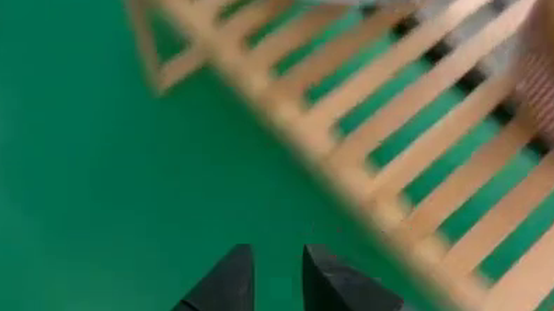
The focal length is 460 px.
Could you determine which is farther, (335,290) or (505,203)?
(505,203)

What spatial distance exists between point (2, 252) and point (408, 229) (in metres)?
0.36

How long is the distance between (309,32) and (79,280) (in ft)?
0.94

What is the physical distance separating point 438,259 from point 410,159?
0.197 ft

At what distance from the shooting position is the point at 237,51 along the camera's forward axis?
0.989 ft

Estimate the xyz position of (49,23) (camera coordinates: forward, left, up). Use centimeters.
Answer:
(53.4, 26.7, 15.6)

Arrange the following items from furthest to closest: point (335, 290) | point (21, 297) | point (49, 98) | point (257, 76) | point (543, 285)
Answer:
1. point (49, 98)
2. point (21, 297)
3. point (257, 76)
4. point (543, 285)
5. point (335, 290)

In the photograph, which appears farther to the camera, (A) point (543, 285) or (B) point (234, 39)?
(B) point (234, 39)

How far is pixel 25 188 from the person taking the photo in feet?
1.42

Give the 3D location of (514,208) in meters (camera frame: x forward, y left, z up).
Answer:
(0.264, -0.132, -0.030)

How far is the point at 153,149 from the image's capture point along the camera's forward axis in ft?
1.51

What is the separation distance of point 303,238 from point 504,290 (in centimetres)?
20.6

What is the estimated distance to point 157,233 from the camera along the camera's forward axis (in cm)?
41.8

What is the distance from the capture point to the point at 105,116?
1.559ft

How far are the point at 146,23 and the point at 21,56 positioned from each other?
0.23 m

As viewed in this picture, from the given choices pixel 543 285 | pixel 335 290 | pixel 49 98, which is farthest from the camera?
pixel 49 98

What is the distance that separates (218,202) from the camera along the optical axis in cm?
43.6

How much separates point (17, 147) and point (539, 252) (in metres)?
0.46

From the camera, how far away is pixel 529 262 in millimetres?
251

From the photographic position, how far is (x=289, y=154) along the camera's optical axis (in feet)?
1.53

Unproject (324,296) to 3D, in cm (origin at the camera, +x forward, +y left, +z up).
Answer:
(8.3, -0.9, -2.6)

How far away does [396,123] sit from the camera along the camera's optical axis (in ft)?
0.93
